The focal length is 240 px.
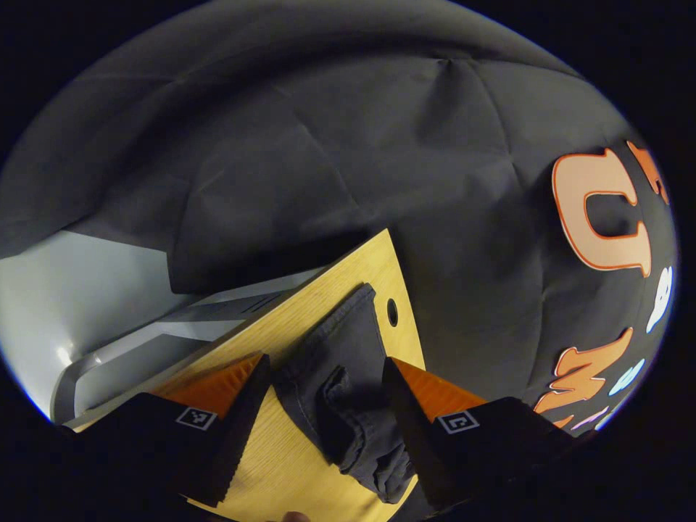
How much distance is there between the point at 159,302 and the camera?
0.611 meters

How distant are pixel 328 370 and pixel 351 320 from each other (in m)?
0.078

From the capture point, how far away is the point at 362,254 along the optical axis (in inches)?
15.02

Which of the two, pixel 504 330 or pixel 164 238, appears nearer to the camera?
pixel 504 330

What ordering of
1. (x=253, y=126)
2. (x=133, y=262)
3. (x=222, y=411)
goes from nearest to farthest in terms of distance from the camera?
(x=222, y=411)
(x=253, y=126)
(x=133, y=262)

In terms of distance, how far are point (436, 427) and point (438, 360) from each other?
2.120 ft

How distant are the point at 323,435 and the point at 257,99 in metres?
0.611

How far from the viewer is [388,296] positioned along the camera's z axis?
46.2 cm

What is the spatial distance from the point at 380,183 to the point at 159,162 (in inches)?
21.41

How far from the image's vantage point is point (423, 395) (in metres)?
0.095

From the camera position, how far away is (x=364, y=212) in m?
0.578

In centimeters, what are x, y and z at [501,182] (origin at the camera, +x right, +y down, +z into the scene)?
(35.6, -20.4, 41.9)

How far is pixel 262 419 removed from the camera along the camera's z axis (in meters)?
0.130

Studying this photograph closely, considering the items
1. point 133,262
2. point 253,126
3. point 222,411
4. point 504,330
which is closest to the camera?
point 222,411

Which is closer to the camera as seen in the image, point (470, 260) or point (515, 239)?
point (515, 239)

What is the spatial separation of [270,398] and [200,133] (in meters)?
0.555

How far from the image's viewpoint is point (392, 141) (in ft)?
1.443

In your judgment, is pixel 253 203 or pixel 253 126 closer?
pixel 253 126

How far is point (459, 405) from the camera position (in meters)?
0.080

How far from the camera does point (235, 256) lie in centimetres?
64.9

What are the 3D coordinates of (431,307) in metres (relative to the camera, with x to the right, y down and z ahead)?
(0.226, 0.138, 0.582)

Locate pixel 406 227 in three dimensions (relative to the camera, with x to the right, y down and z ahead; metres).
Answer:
(0.146, -0.095, 0.558)

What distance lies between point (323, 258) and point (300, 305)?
48.3 cm
